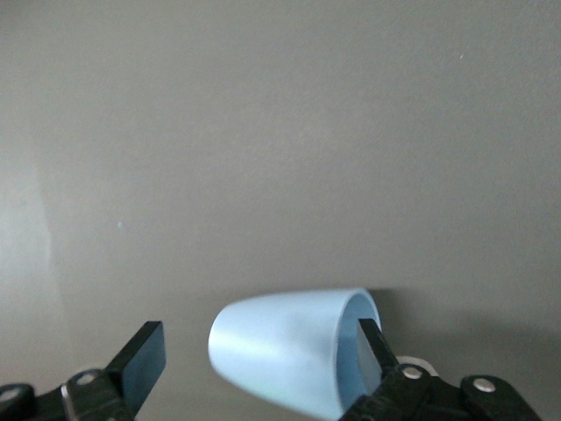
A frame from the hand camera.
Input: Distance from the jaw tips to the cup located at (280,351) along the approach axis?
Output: 28 millimeters forward.
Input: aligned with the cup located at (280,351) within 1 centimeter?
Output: No
